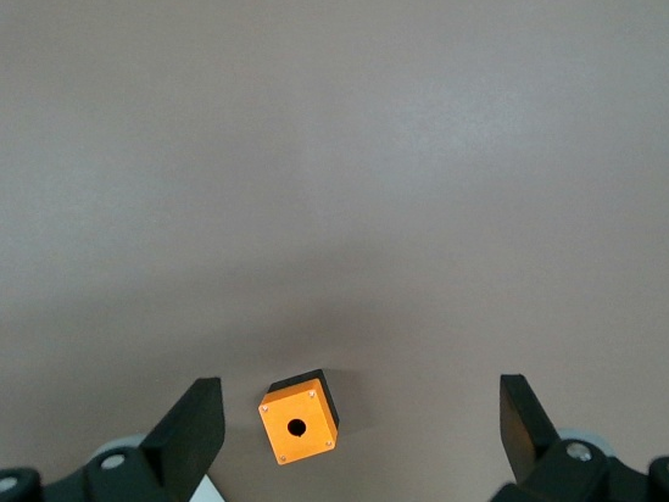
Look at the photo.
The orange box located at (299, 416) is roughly 83mm across.
